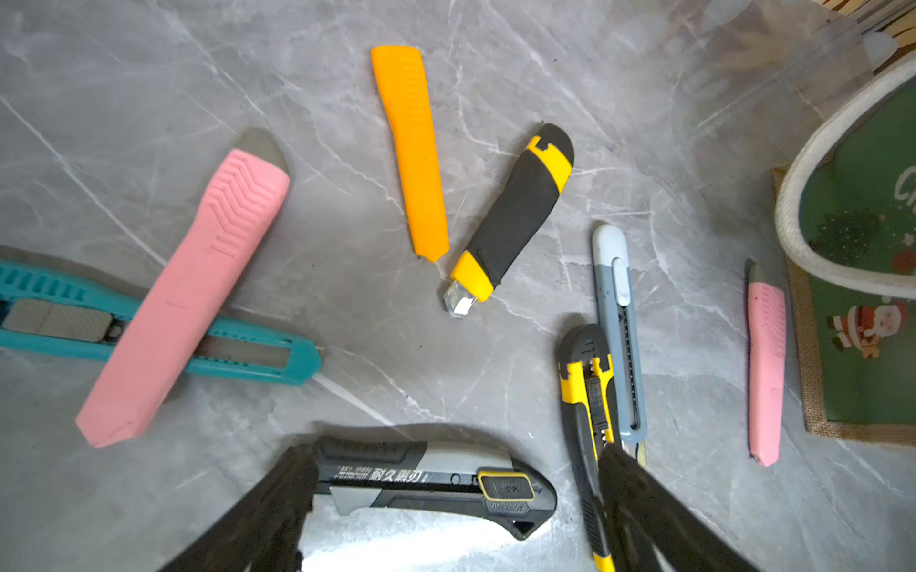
How far ahead along the tool axis is the black-and-grey art knife near <421, 477> from the TCP? Answer: 2.0 inches
Alignment to the black-and-grey art knife near <421, 477>, two components please: lateral and vertical. Answer: 0.7 inches left; 3.2 inches down
